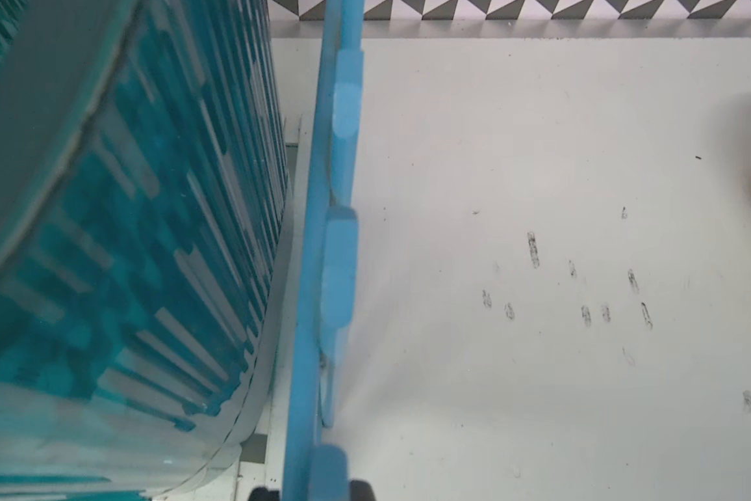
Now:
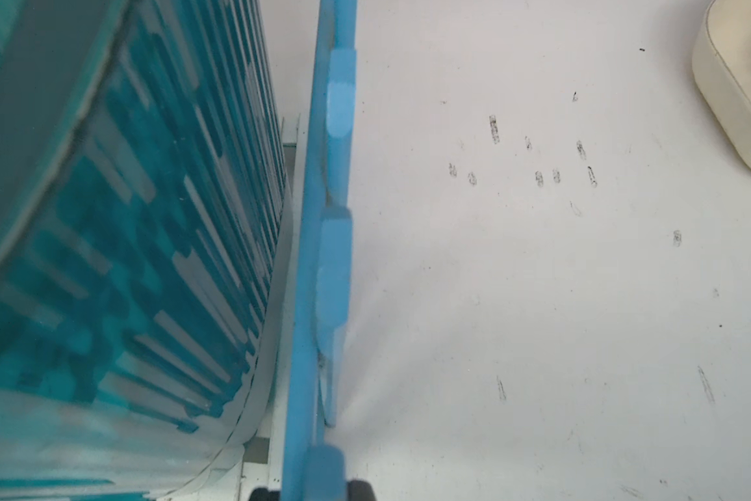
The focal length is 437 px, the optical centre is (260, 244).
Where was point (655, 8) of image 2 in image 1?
[708, 102]
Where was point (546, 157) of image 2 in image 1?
[593, 289]
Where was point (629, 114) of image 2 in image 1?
[685, 236]
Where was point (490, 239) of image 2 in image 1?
[531, 392]
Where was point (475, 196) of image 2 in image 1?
[513, 335]
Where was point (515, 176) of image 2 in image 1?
[558, 310]
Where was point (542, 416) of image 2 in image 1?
out of view
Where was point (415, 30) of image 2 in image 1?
[441, 118]
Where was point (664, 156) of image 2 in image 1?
[727, 292]
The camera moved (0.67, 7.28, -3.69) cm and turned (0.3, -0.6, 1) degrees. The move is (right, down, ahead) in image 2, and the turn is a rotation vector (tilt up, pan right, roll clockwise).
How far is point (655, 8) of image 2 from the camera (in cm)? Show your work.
Match in image 1: (708, 102)
Lens distortion: small, but non-square pixels can throw off triangulation
Estimated depth ~ 32.7 cm
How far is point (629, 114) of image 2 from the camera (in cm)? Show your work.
Match in image 1: (685, 236)
Lens distortion: small, but non-square pixels can throw off triangulation
Estimated depth ~ 28.9 cm
